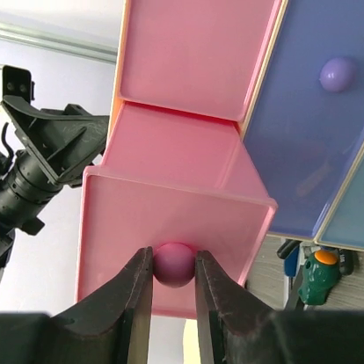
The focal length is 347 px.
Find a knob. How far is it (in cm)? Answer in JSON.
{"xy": [173, 260], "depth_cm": 13.8}
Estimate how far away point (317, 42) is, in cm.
18.7
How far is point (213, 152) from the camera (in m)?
0.169
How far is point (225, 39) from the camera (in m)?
0.185
